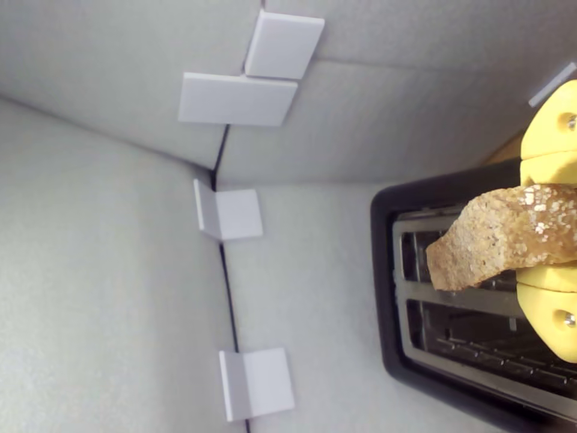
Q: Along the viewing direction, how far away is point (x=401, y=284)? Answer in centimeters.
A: Maybe 52.0 cm.
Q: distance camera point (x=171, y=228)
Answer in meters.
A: 0.521 m.
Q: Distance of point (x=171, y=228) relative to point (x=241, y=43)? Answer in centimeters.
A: Just about 22.1 cm.
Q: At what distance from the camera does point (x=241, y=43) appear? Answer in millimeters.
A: I'd say 432 mm.
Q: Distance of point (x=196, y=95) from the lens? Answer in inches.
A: 19.0 in from the camera.
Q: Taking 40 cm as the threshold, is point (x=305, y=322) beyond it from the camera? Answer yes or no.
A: yes
